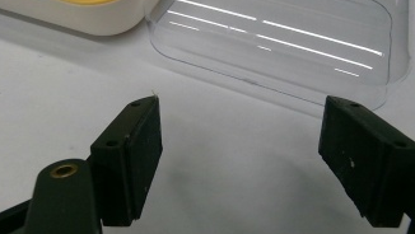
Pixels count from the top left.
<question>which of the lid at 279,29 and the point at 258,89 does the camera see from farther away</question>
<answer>the lid at 279,29</answer>
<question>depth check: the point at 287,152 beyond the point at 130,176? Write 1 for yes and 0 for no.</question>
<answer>1</answer>
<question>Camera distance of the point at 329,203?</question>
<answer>10.7cm</answer>
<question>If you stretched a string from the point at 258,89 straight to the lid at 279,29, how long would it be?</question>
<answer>4.5cm</answer>
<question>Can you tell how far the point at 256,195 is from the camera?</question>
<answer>10.9cm</answer>
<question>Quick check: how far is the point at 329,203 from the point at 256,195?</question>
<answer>2.8cm</answer>
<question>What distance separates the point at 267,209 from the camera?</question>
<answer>10.6cm</answer>
